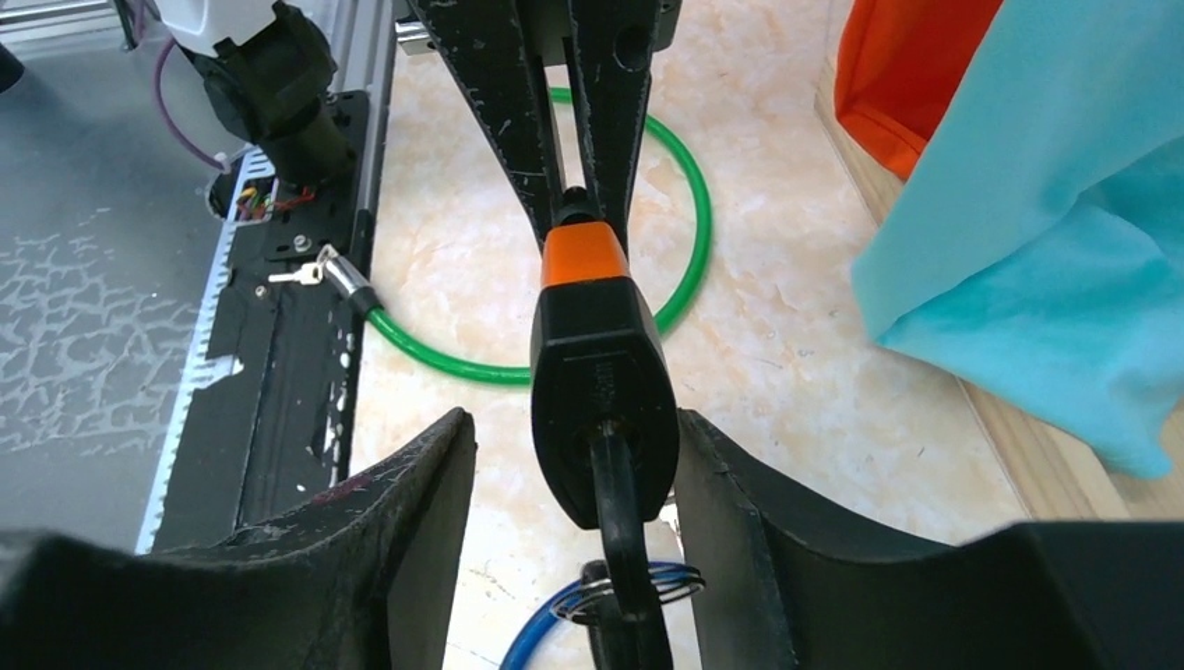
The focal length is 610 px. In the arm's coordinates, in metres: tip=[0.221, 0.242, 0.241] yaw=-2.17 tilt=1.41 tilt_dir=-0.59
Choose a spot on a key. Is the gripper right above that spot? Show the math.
Key: at (306, 275)
Spot straight below the gripper: (614, 582)
Offset right in the image ≈ -0.239 m
Offset up in the image ≈ 0.231 m
Image right, in the arm's axes = (cos(yaw), sin(yaw)) = (cos(-2.17), sin(-2.17)) = (-0.564, -0.826)
Image up, in the arm's axes = (-sin(yaw), cos(yaw)) = (0.826, -0.564)
Move = offset right × image right + offset up × image up = -0.239 × (-0.564, -0.826) + 0.231 × (0.826, -0.564) = (0.326, 0.067) m
Target = tip + move = (0.221, 0.242) + (0.326, 0.067) = (0.547, 0.309) m
Distance to move = √(0.326² + 0.067²) = 0.333 m
Lined up (within 0.02 m)? 0.333 ≥ 0.02, so no
